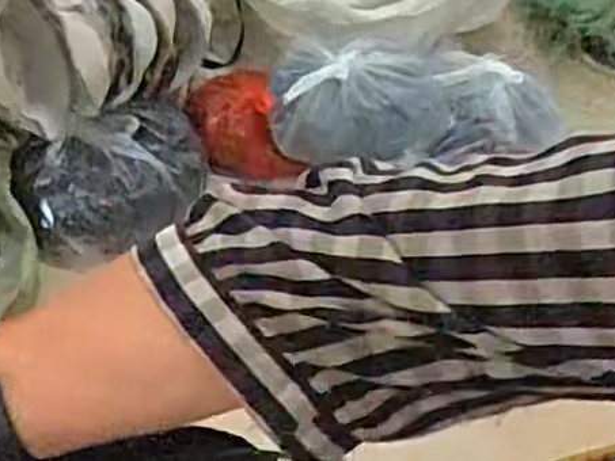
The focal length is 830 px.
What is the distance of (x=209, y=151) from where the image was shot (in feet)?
3.73

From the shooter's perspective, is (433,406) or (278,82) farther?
(278,82)

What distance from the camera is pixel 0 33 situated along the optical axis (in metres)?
0.93

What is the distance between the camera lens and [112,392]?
1.034 ft

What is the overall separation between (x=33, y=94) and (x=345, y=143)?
37.9cm

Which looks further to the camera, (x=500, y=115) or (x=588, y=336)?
(x=500, y=115)

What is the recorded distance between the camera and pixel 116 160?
1.06m

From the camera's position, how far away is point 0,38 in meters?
0.93

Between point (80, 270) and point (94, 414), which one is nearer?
point (94, 414)

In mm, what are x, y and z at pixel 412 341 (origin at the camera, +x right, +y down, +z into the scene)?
(37, 39, 295)

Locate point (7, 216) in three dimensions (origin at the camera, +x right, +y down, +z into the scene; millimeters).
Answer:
(-366, -17, 1030)

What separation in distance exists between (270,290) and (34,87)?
787 millimetres

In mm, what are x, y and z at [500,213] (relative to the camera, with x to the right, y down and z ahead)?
(62, -5, 264)

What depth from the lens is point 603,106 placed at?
1198 millimetres

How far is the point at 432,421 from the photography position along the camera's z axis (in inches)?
13.39

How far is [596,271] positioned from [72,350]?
19.0 cm

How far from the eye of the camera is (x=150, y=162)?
3.517 ft

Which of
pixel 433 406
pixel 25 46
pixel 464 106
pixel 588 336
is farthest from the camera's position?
pixel 464 106

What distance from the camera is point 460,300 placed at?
0.28 meters

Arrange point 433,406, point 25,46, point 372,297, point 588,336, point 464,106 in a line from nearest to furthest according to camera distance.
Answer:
point 588,336, point 372,297, point 433,406, point 25,46, point 464,106

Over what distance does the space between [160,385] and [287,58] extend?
80.8 cm

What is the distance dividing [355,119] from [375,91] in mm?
46
